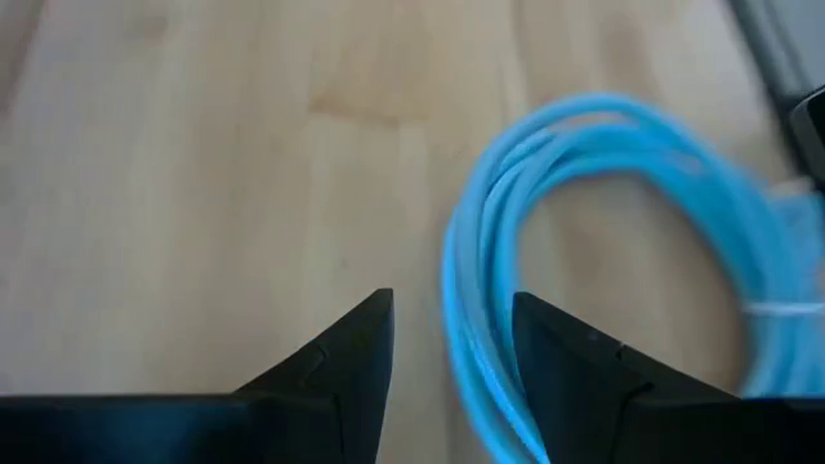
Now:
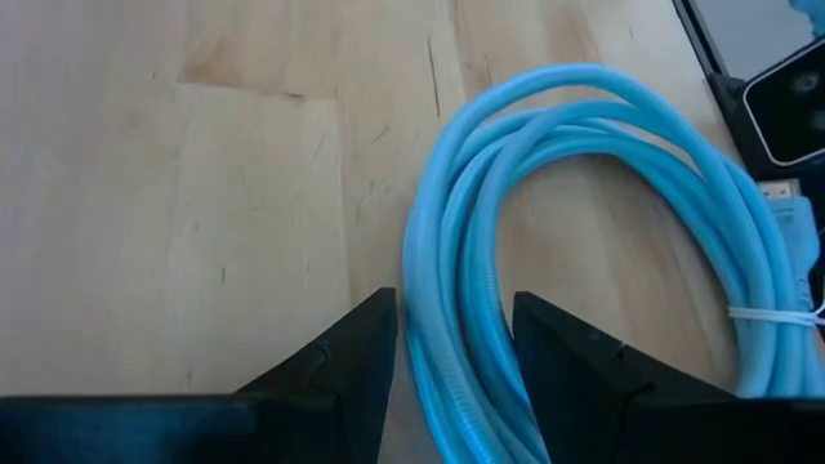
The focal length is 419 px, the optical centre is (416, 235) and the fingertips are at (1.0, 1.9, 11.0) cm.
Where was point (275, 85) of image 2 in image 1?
[377, 112]
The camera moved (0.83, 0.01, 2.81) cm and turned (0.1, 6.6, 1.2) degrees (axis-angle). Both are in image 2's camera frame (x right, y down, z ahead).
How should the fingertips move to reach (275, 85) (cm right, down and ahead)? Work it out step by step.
Match in image 1: (377, 112)
Lens distortion: small
Without the rotation = (377, 112) rotated by (-0.1, -6.6, -1.2) degrees = (325, 112)
Parallax in x = 325 − 275 = 50 px
Pixels from centre = 325 − 416 = -91 px
Depth = (focal length × move right − pixels from centre × move ahead) ÷ parallax = (419 × 0.83 − (-91) × 2.81) ÷ 50 = (347.77 − (-255.71)) ÷ 50 = 603.48 ÷ 50 = 12.1 cm
Right of the camera = (x − centre x) × depth ÷ focal length = (275 − 416) × 12.1 ÷ 419 = -4.1 cm
Down from the camera = (y − centre y) × depth ÷ focal length = (85 − 235) × 12.1 ÷ 419 = -4.3 cm
Offset = (right, down, depth) − fingertips = (-4.1, -4.3, 12.1) − (1.0, 1.9, 11.0) = (-5.1, -6.2, 1.1) cm
Would the fingertips close on that exact spot? no
